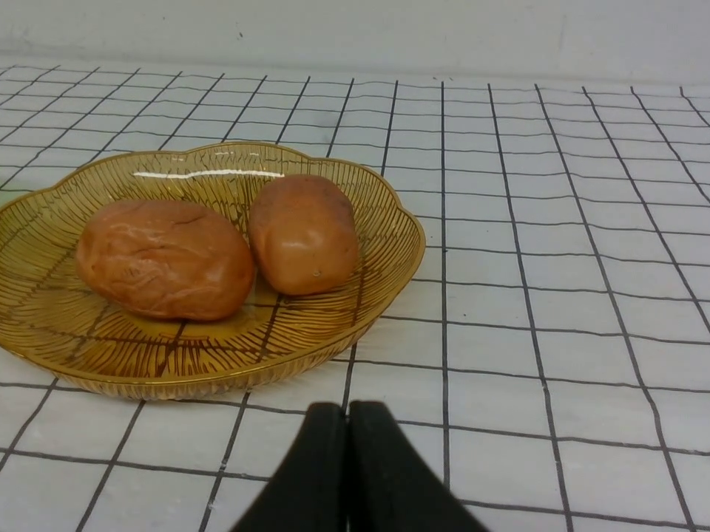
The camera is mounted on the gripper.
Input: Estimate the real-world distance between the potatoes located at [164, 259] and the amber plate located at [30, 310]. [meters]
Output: around 0.096 meters
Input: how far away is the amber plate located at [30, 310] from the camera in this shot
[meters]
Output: around 0.366 meters
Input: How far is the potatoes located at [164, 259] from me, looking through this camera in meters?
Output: around 0.331 meters
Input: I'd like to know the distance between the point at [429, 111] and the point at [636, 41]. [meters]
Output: around 0.229 meters
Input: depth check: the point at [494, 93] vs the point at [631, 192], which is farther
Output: the point at [494, 93]
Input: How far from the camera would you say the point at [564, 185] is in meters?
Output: around 0.522 meters
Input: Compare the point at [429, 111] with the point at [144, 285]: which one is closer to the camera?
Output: the point at [144, 285]
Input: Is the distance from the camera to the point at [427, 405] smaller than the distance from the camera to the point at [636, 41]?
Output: yep
